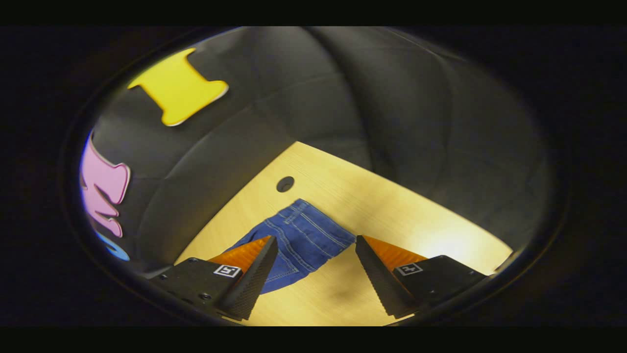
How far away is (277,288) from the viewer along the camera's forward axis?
211 mm

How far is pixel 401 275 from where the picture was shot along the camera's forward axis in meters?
0.062

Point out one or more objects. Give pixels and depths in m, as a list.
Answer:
- waist (303, 235): 0.259 m

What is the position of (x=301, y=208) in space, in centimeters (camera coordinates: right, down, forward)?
(-2.6, 6.0, 29.5)

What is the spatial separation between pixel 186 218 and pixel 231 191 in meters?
0.163

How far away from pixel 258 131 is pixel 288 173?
0.440 ft

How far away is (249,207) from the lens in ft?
1.207

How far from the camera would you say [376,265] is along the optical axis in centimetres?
8.7

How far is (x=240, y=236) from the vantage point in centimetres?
33.5

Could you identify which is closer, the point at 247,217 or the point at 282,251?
the point at 282,251

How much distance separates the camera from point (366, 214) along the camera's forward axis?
24.3 centimetres

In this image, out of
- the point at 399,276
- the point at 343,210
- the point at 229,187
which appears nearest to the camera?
the point at 399,276

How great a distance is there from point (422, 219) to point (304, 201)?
0.217m

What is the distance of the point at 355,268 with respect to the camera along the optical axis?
0.199 m

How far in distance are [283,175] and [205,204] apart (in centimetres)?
23.2

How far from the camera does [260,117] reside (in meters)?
0.305

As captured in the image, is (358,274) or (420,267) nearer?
(420,267)

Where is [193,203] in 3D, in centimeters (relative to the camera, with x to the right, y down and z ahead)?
(-30.3, 6.6, 30.3)
